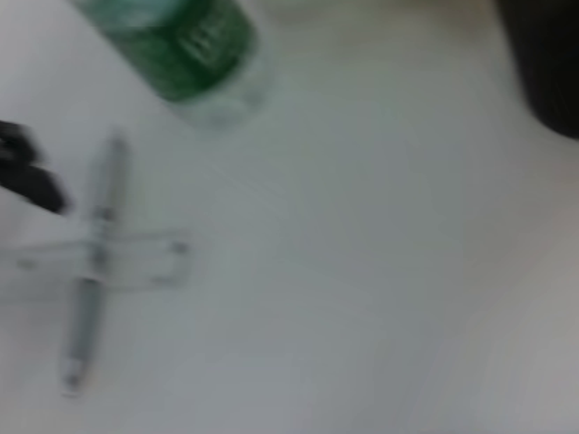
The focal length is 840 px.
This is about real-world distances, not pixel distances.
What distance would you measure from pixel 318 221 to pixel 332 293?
0.038 meters

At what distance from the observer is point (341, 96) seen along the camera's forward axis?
40.9 centimetres

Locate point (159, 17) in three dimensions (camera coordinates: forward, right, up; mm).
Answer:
(366, -56, 86)

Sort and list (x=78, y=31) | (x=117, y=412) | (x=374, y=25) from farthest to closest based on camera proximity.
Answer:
(x=78, y=31) > (x=374, y=25) > (x=117, y=412)

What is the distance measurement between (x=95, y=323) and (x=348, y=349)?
0.430 feet

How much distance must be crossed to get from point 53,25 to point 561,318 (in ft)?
1.244

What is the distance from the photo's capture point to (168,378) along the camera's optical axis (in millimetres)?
368

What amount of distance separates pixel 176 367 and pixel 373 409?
9.5cm

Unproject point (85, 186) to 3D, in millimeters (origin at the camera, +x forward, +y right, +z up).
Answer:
(455, -109, 16)

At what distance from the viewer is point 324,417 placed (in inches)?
12.87

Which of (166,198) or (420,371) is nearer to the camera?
(420,371)

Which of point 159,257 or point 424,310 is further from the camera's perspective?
point 159,257

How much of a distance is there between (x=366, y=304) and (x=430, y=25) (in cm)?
14.7

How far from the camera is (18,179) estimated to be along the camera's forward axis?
35.6 cm

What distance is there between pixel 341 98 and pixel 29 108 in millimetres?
208

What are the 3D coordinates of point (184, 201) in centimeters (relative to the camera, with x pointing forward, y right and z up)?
(41.8, -5.2, 0.8)

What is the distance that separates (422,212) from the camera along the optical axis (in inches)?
13.98

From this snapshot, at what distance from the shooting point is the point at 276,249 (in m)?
0.378

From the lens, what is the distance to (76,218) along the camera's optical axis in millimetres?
445

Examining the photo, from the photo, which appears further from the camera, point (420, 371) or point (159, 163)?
point (159, 163)

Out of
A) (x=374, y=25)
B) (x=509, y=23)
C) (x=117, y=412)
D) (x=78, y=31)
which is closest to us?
(x=509, y=23)

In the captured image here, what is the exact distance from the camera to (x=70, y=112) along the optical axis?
19.39 inches

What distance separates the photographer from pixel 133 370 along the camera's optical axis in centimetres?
37.8
